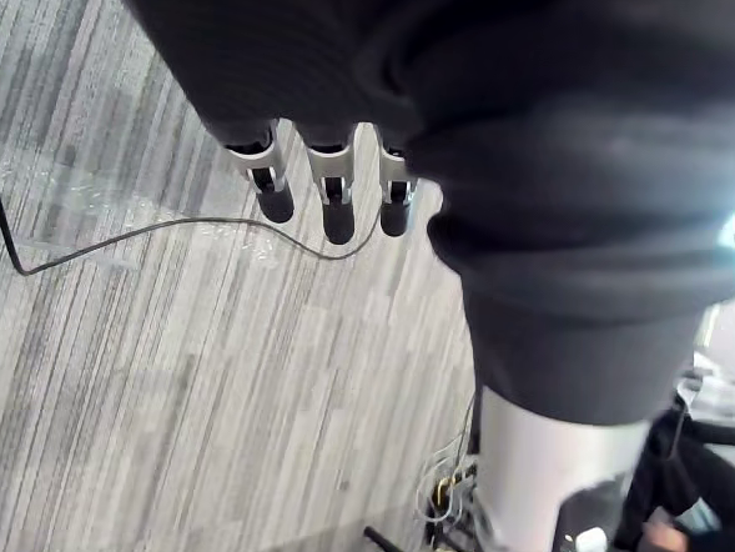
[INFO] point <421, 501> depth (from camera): 131.5 cm
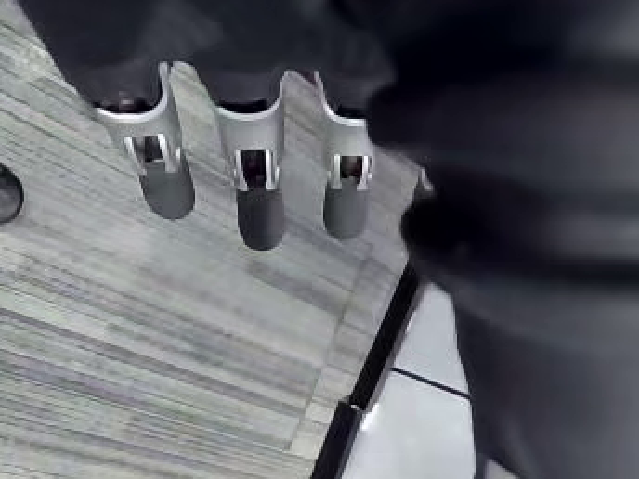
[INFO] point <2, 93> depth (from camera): 53.8 cm
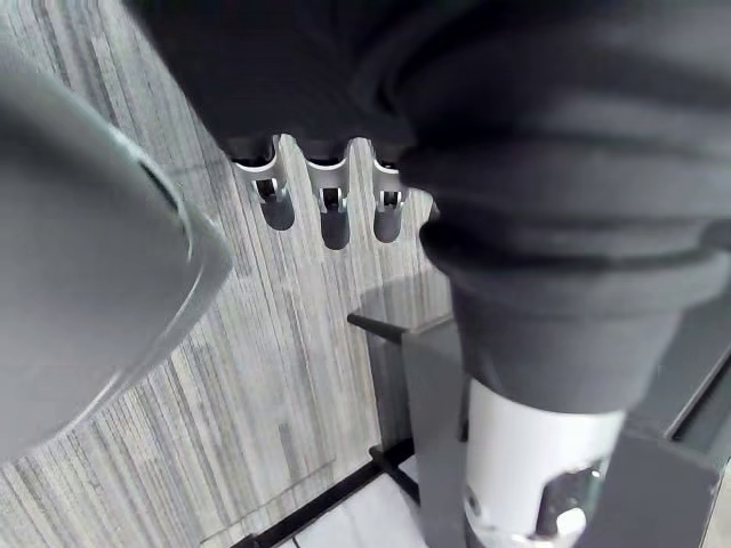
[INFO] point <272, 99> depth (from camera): 7.1 cm
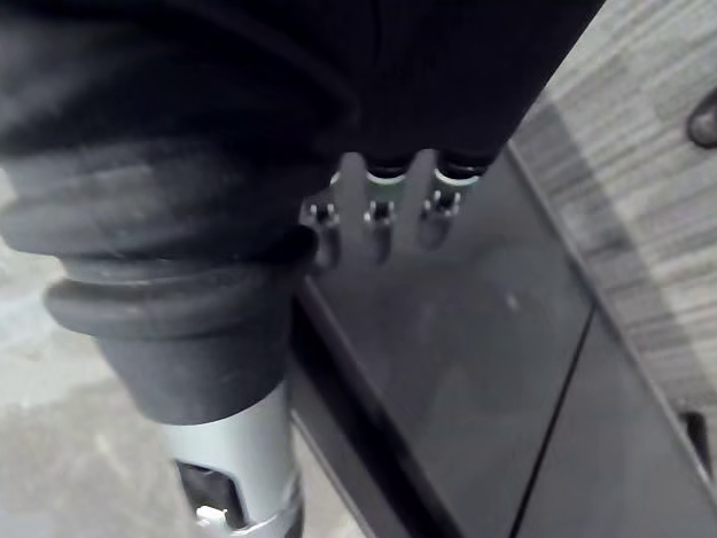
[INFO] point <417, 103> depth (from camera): 6.9 cm
